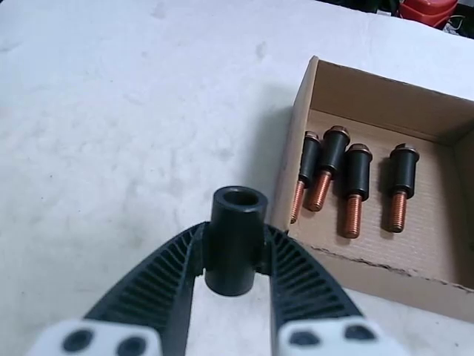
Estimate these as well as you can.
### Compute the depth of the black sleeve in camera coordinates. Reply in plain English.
Approximately 11.8 cm.

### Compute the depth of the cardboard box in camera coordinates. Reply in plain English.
Approximately 18.3 cm.

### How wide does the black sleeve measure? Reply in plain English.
2.0 cm or so.

